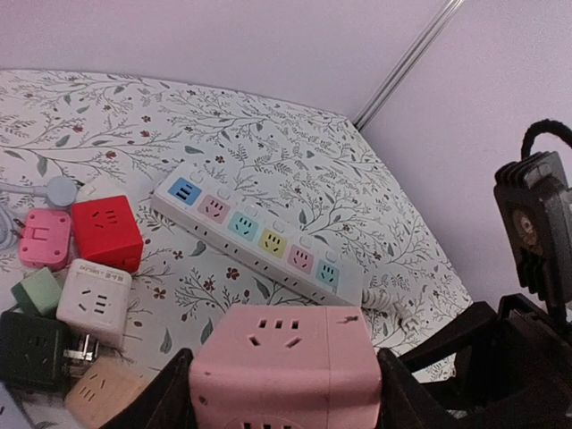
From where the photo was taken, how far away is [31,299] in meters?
0.195

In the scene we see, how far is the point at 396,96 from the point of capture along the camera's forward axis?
2.688 feet

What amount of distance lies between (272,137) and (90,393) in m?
0.528

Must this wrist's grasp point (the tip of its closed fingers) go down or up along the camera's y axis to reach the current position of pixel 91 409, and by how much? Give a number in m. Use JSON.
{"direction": "down", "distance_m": 0.083}

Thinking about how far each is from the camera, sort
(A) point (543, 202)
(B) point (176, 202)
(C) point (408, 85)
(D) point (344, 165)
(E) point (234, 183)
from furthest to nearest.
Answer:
1. (C) point (408, 85)
2. (D) point (344, 165)
3. (E) point (234, 183)
4. (B) point (176, 202)
5. (A) point (543, 202)

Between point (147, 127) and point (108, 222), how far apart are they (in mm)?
243

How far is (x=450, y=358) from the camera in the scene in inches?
17.37

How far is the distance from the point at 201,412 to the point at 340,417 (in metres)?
0.042

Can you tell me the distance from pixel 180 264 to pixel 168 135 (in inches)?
8.98

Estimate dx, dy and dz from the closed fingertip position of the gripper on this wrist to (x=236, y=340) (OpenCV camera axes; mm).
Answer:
(-16, -10, 0)

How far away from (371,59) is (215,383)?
0.835 meters

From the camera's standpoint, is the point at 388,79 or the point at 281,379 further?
the point at 388,79

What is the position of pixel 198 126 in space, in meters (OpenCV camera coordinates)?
(-0.146, -0.146, 0.503)

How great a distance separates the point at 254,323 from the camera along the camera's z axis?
0.102m

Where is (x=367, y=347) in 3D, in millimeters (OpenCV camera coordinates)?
(28, 45, 90)

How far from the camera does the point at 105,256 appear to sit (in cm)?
23.6

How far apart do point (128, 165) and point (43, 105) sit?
0.194m

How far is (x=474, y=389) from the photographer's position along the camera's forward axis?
12.6 centimetres

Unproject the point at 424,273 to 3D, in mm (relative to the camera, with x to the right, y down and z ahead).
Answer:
(287, 127, 563)

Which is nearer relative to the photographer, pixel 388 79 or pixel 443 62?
pixel 443 62

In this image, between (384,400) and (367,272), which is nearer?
(384,400)

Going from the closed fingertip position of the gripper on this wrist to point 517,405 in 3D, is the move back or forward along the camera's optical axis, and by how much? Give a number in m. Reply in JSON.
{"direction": "back", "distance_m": 0.022}

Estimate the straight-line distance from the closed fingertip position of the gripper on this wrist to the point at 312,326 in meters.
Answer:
0.018

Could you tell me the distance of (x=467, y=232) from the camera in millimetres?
666

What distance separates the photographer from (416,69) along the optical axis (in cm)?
75.7

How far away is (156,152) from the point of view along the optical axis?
0.417 m

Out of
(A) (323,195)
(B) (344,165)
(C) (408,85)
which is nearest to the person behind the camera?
(A) (323,195)
